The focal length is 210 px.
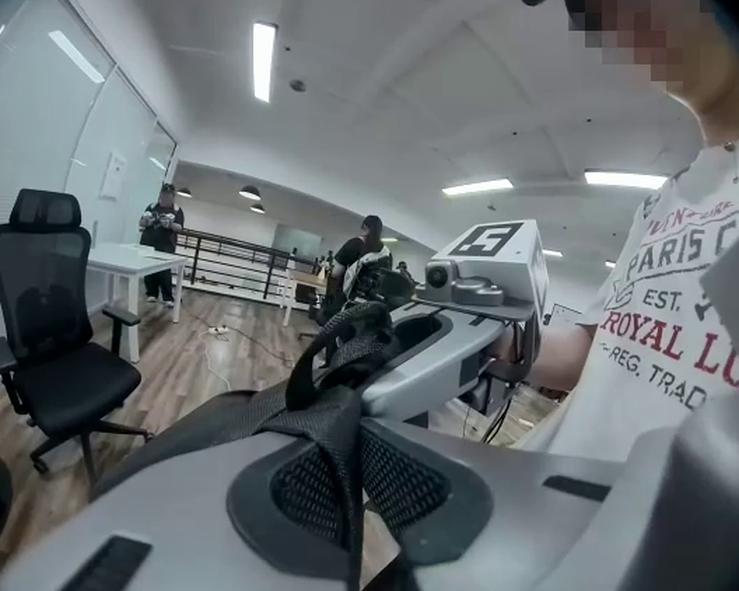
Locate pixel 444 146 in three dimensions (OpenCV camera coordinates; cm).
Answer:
(125.9, -247.7, 309.5)

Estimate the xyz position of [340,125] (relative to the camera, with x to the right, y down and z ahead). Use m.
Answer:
(-0.448, -3.019, 3.213)

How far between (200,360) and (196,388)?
404mm

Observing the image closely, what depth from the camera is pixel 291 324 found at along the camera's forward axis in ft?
10.079

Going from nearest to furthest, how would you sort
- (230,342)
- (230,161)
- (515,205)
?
(230,342), (230,161), (515,205)

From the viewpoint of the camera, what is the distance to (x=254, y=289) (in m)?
3.785

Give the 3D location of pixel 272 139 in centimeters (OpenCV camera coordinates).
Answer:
(-156.0, -266.2, 293.4)

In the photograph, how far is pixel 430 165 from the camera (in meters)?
3.660

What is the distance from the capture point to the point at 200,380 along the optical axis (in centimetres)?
124.6

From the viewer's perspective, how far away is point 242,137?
273.6 cm

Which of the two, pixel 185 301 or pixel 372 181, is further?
pixel 372 181

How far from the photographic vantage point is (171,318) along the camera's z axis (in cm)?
186.5

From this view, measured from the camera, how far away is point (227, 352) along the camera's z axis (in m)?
1.759

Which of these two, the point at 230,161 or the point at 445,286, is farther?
the point at 230,161

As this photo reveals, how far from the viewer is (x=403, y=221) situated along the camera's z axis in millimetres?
4319

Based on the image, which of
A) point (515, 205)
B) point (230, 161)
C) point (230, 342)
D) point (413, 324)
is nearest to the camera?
point (413, 324)

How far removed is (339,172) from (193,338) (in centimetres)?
345.1

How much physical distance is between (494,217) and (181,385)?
18.649 feet

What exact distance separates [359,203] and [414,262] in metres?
1.940

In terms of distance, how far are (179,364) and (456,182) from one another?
16.213ft

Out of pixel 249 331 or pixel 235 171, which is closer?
pixel 249 331

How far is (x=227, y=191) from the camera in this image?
4070mm

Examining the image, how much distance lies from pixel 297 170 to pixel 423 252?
3.212 meters
